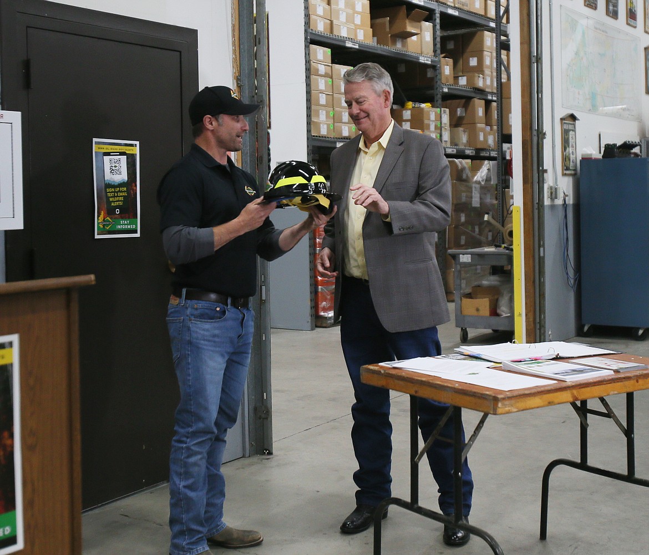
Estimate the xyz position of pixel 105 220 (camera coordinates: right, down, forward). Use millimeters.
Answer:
(-845, -219, 2977)

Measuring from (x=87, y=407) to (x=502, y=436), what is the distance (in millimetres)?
2050

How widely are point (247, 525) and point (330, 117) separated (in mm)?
4869

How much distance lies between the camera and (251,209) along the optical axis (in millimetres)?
2324

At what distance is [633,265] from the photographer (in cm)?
634

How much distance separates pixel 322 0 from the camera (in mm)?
7039

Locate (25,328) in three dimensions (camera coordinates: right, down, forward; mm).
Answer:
(-670, 114, 1728)

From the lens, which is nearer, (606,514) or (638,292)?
(606,514)

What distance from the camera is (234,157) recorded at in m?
3.54

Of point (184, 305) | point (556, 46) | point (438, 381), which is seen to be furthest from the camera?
point (556, 46)

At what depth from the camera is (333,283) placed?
7.29 m

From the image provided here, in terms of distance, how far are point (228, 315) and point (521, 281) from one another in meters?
3.79

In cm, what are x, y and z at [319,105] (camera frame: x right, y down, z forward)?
(-5, -155, 695)

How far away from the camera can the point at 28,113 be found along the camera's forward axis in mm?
2707

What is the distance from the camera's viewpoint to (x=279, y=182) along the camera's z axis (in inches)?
93.5

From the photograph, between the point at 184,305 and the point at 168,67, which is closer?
the point at 184,305

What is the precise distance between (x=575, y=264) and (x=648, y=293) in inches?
25.2

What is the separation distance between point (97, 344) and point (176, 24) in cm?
136

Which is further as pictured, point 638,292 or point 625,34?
point 625,34

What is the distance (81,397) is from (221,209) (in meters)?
1.03

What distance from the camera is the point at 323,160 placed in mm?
8461

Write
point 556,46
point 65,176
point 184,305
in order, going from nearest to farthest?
point 184,305 → point 65,176 → point 556,46

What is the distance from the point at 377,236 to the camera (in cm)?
262
